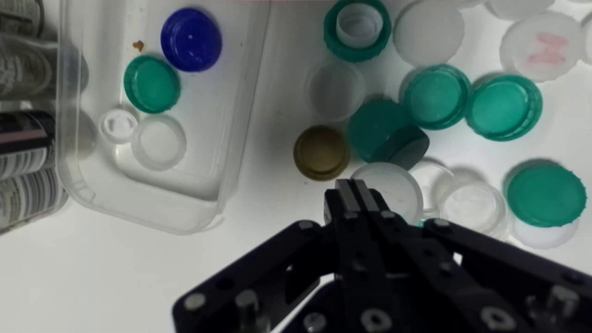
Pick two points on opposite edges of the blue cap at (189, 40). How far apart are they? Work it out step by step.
Physical size ≈ 4.2 cm
Opposite edges: (160, 40), (221, 40)
Size in the image = 221 - 160 = 61 px
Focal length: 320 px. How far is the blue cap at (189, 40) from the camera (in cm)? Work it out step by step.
Distance from the camera = focal length × physical size / size in the image = 320 × 4.2 / 61 = 22.0 cm
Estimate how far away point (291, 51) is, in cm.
21.7
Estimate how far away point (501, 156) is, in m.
0.210
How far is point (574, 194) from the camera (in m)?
0.193
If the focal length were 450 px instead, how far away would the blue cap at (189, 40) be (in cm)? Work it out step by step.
Distance from the camera = focal length × physical size / size in the image = 450 × 4.2 / 61 = 31.0 cm
